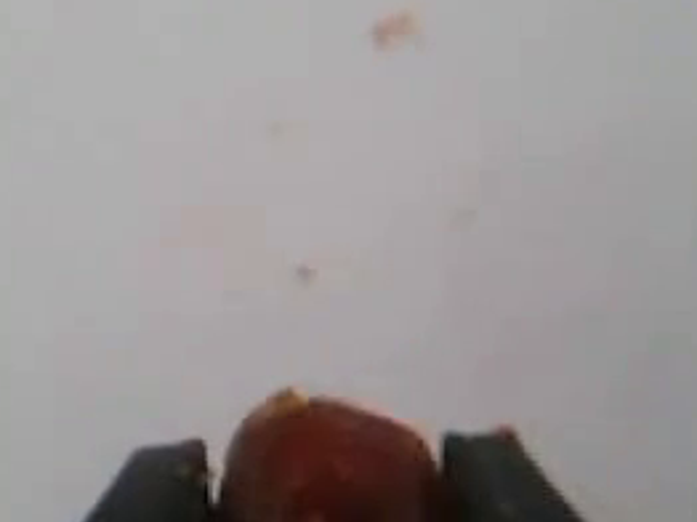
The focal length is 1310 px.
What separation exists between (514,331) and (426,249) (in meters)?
0.014

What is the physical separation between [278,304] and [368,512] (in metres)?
0.060

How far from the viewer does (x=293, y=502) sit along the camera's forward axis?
107mm

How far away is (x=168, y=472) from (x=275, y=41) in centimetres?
6.2

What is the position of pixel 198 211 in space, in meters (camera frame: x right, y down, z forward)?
(-0.019, -0.006, 0.165)

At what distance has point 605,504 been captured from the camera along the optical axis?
0.155m

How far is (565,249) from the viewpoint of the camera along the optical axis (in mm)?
147

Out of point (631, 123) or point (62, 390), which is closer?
point (631, 123)

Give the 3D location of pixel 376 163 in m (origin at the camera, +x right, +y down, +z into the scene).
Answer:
(0.003, -0.011, 0.153)

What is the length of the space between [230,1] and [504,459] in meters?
0.070

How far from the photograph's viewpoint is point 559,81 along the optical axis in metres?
0.141

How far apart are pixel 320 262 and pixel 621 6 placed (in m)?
0.048

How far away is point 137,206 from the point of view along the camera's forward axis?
16.9cm

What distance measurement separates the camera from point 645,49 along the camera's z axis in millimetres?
136

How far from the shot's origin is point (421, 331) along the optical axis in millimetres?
158

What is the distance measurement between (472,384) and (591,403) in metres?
0.014

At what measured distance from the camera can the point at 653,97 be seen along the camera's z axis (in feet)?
0.452

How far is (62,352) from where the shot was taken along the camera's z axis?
181 mm

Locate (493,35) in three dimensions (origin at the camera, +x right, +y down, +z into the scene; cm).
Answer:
(1.6, -2.5, 14.2)
